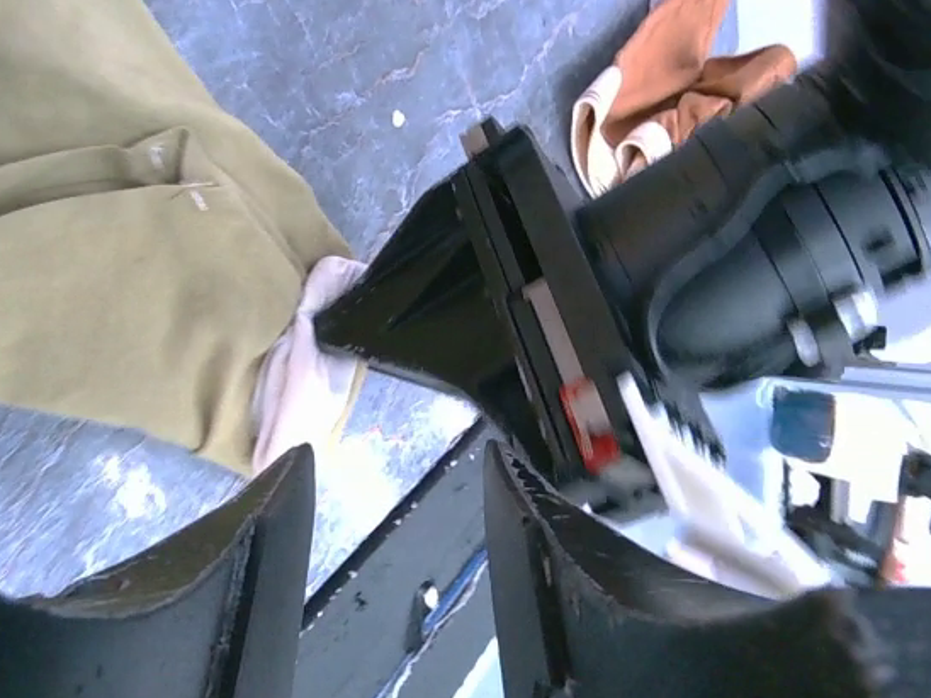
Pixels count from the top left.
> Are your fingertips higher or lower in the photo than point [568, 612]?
higher
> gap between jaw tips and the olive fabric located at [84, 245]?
105 millimetres
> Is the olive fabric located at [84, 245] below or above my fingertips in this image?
above
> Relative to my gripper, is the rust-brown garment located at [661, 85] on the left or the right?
right
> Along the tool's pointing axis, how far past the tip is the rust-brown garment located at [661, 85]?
332 millimetres
